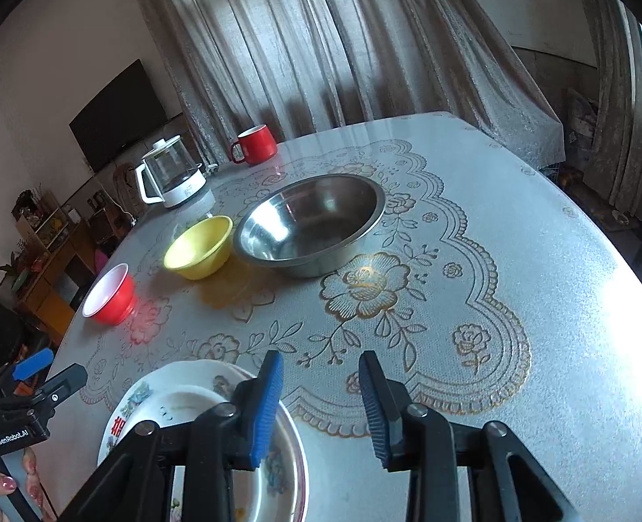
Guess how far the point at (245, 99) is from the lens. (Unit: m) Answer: Roughly 1.550 m
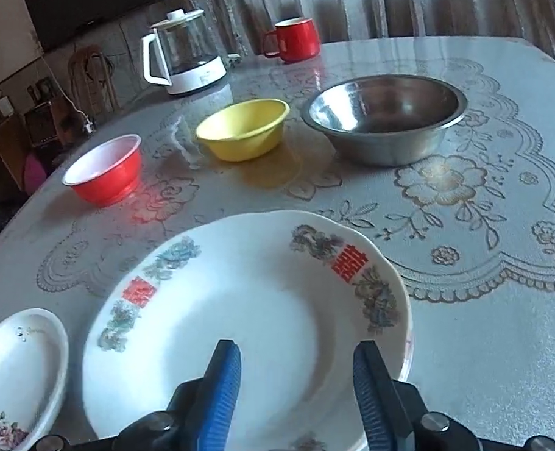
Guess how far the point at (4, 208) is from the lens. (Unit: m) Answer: Roughly 2.610 m
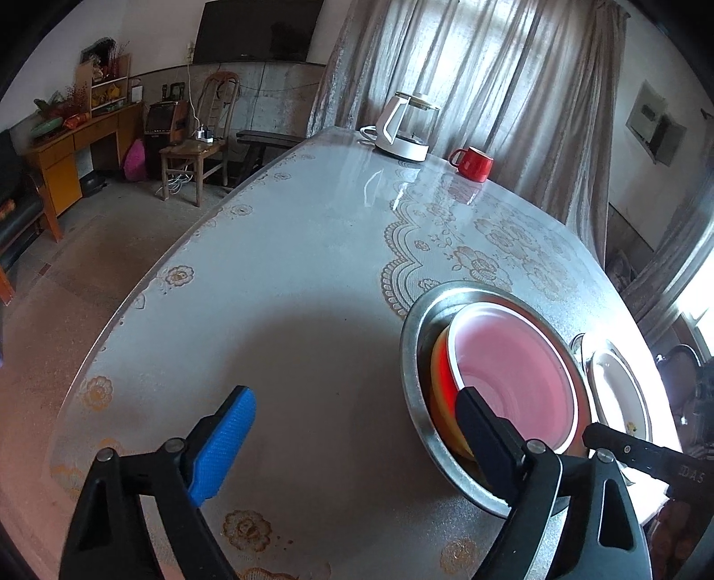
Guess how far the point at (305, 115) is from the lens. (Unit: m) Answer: Roughly 1.597 m
